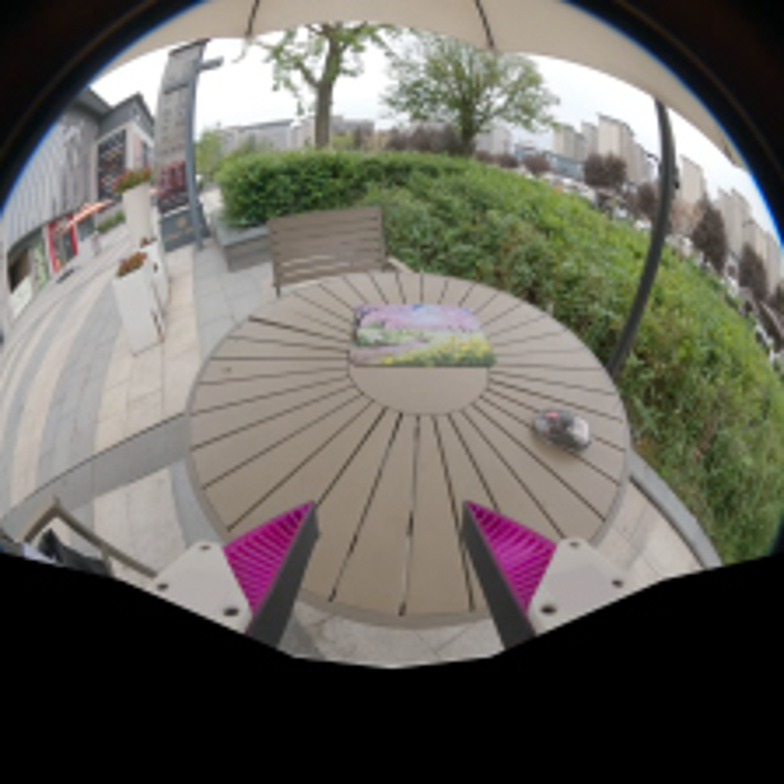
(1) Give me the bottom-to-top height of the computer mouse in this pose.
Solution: about 1.4 inches
